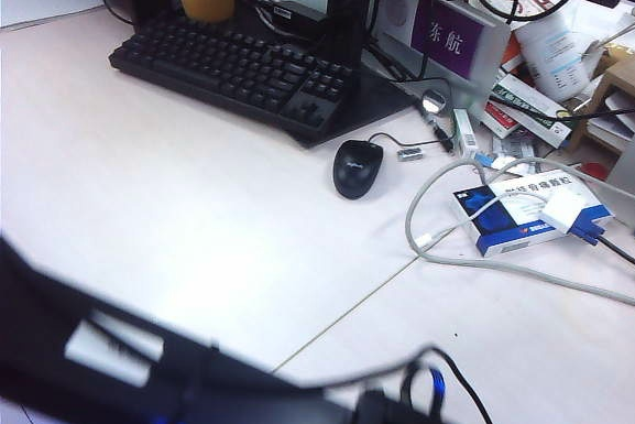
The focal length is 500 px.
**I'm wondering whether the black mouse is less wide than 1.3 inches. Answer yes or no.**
No.

